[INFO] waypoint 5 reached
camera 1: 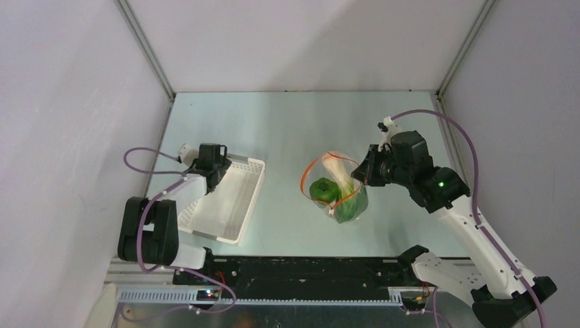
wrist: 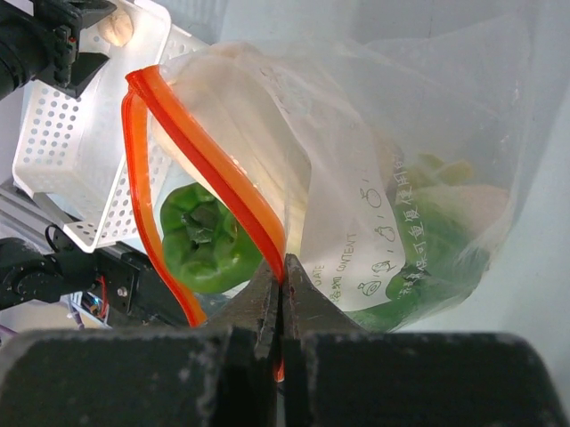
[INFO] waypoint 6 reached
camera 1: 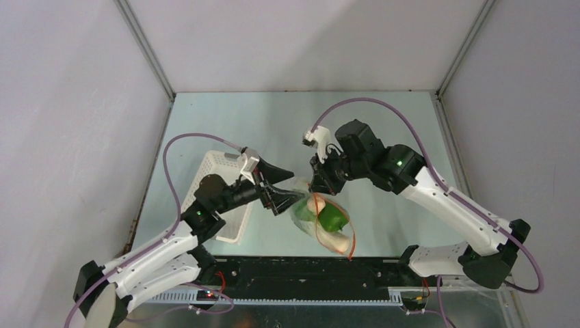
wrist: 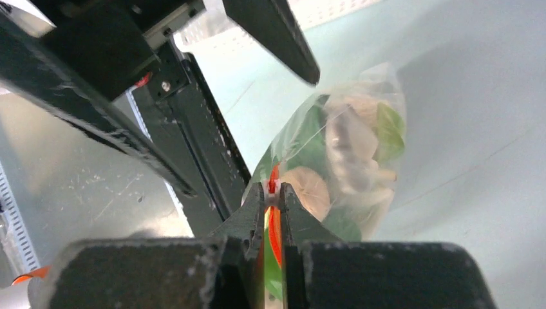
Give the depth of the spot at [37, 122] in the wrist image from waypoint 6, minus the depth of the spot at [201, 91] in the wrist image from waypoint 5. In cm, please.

39.6

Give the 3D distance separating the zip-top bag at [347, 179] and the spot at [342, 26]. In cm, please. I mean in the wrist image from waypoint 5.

27.4

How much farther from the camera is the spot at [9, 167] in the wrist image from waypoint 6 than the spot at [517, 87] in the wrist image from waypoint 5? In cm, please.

24.9

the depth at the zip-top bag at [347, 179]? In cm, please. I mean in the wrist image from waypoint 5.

16.8

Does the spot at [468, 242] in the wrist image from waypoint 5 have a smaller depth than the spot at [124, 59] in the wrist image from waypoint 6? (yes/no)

No.

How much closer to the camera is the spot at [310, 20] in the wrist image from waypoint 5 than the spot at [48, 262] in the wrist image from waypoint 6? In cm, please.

13.7

